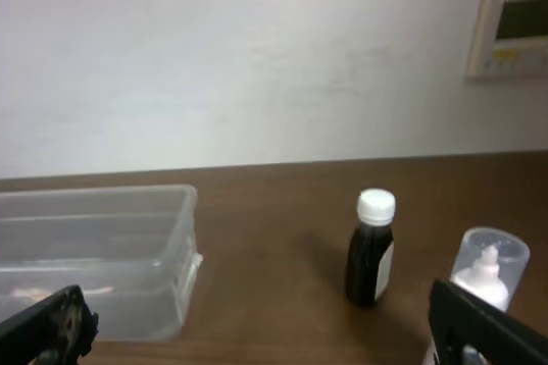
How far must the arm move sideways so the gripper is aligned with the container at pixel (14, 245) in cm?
29.0 centimetres to the left
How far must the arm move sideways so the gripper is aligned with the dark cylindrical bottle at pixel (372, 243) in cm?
11.2 centimetres to the right
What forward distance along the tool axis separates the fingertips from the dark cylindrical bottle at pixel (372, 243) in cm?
17.1 centimetres
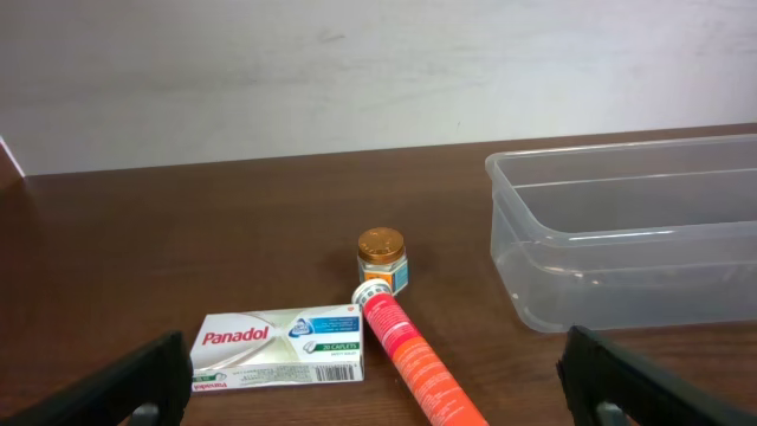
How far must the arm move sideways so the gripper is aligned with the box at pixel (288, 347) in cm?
6.2 centimetres to the left
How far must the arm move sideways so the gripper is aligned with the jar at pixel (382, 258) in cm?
0.4 centimetres to the right
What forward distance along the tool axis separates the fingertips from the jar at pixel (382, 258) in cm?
19.7 centimetres
